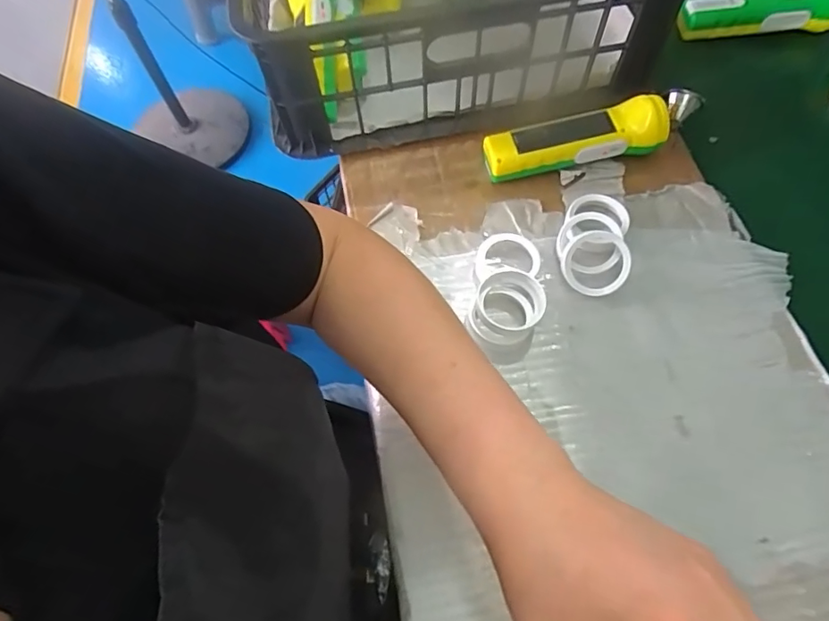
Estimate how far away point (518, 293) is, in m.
0.395
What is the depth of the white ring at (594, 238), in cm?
41.5
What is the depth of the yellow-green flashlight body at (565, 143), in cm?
47.3
